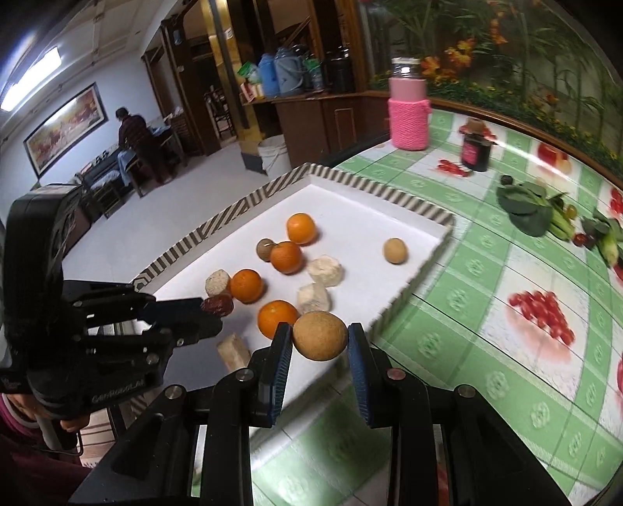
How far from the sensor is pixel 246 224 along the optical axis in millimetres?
303

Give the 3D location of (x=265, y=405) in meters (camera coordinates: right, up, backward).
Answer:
(-0.017, -0.045, -0.069)

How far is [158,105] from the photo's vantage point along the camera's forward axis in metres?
2.98

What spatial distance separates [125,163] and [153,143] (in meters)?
0.53

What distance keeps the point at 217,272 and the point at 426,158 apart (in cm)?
39.2

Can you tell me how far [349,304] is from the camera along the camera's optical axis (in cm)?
20.2

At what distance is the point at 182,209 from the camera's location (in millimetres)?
2019

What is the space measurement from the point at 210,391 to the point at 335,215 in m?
0.25

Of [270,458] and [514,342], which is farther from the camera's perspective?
[514,342]

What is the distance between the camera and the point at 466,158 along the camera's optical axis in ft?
1.09

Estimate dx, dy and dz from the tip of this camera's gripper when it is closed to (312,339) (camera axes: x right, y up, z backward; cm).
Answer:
(-0.3, 0.3, 2.1)

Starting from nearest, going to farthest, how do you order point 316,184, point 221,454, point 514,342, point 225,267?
point 221,454 < point 514,342 < point 225,267 < point 316,184

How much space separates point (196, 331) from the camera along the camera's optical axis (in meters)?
0.14

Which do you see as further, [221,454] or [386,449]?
[386,449]

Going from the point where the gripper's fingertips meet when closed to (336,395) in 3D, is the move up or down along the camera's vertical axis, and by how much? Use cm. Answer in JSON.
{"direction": "down", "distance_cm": 5.4}

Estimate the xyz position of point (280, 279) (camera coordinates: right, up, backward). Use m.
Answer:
(-0.037, -0.011, -0.233)

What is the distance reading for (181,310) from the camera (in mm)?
158

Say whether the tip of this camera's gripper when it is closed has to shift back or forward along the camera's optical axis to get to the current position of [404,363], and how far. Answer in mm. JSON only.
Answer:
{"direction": "forward", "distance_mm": 33}

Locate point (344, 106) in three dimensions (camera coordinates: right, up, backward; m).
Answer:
(0.153, 0.957, -1.174)

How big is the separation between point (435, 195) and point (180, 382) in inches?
14.52

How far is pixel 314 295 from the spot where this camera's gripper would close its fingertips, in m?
0.06

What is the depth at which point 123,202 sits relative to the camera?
2.77 metres

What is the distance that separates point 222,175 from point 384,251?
8.629 ft

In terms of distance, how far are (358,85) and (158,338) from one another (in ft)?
4.91

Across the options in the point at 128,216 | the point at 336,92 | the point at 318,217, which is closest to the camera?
the point at 318,217

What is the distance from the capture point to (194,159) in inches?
124.45

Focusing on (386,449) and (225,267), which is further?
(225,267)
